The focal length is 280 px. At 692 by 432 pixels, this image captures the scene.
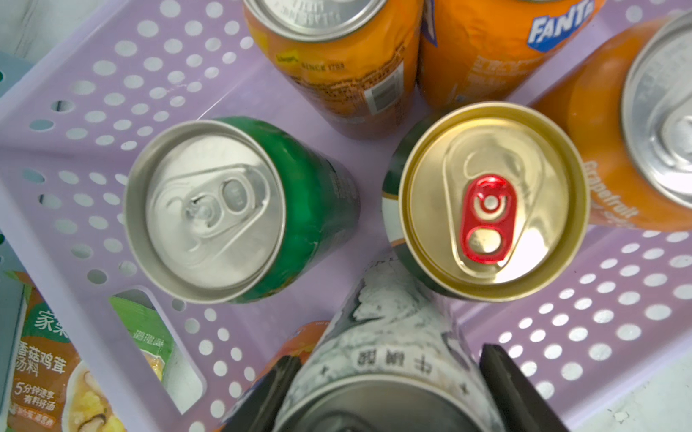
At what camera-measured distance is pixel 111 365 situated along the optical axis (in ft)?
0.470

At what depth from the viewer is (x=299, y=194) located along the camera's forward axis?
9.4 cm

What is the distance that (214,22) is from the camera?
160 millimetres

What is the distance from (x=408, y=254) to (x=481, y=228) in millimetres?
22

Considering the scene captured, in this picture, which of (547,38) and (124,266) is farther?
(124,266)

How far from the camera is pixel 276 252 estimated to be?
0.090 meters

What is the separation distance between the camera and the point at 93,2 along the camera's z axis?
0.725 feet

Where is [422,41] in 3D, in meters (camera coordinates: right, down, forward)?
(0.033, -0.070, 0.116)

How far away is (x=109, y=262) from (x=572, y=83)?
0.750ft

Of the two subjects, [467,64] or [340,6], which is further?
[467,64]

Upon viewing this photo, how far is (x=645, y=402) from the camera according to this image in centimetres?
17.3

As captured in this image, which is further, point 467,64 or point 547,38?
point 467,64

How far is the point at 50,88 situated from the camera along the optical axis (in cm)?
14.7

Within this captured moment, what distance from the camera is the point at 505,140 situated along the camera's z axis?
0.251ft

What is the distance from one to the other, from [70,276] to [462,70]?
0.651 ft

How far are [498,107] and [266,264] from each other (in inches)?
3.20

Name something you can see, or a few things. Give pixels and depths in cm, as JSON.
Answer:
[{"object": "slim silver-white can", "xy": [393, 326], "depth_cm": 7.5}, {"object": "green snack packet", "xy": [51, 370], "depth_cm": 23.9}, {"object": "green can", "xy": [209, 208], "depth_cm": 9.3}, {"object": "gold-topped can", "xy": [492, 199], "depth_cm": 7.8}]

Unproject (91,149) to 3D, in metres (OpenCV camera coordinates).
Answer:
(-0.152, -0.038, 0.187)
